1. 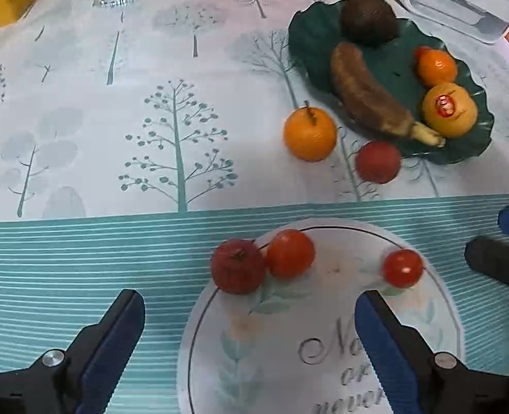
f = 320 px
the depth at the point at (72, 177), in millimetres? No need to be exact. 208 mm
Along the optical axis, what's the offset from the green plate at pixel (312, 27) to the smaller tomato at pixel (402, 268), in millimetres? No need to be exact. -112 mm
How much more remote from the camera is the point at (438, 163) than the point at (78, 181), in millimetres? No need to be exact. 51 mm
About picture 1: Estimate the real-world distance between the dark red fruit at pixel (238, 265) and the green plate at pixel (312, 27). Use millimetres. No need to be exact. 268 mm
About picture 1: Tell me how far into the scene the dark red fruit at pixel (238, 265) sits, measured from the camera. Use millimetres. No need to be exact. 170 mm
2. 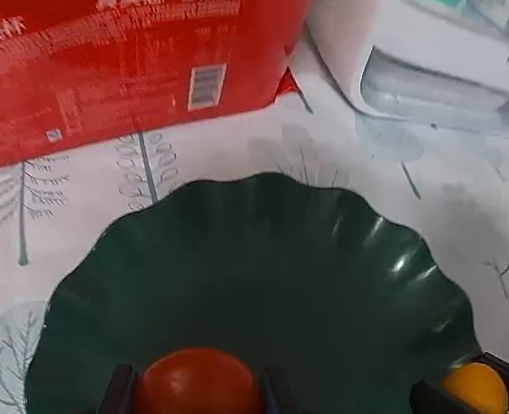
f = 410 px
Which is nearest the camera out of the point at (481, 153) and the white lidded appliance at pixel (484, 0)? The white lidded appliance at pixel (484, 0)
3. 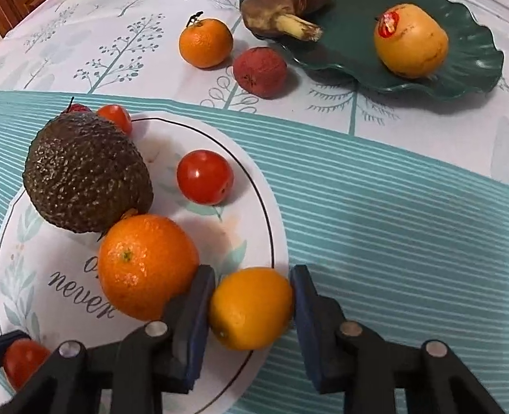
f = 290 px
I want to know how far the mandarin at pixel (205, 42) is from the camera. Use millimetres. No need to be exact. 177 mm
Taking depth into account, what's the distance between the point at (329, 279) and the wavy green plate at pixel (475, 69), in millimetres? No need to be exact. 200 mm
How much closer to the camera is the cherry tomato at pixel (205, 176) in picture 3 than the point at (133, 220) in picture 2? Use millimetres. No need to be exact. 75 mm
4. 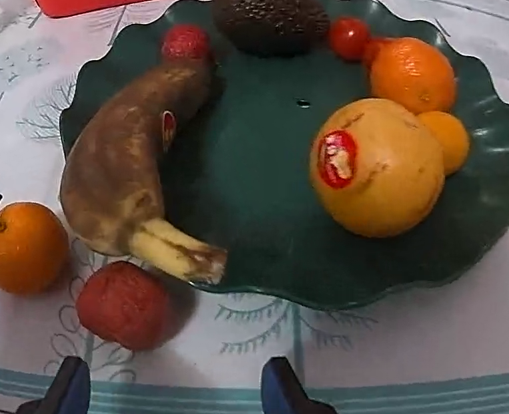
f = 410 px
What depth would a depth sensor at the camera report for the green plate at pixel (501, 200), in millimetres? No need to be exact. 155 mm
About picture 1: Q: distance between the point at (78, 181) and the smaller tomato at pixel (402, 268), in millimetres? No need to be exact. 234 mm
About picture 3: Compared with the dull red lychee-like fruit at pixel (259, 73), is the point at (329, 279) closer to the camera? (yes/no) Yes
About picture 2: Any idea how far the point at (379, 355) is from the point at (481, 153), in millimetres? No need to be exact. 235 mm
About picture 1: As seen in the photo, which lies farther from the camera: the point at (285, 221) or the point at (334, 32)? The point at (334, 32)
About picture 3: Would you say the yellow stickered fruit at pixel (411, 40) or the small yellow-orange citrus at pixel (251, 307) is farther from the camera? The yellow stickered fruit
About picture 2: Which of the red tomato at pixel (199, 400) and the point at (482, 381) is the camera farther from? The point at (482, 381)
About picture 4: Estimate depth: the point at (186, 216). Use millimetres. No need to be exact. 171 mm
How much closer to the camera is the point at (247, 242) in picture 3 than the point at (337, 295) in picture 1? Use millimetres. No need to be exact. 54 mm
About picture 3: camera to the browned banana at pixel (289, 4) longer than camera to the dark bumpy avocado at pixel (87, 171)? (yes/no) Yes
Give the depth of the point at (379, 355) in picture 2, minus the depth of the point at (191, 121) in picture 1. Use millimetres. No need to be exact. -32 mm
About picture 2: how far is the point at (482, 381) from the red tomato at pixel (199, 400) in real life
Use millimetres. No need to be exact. 118 mm
